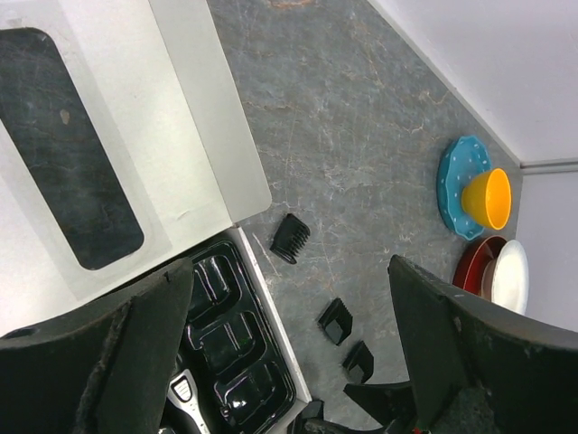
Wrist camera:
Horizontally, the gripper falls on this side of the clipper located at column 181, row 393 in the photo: right
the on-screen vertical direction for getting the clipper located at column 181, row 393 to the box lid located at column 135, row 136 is up
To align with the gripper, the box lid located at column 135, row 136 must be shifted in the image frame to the right.
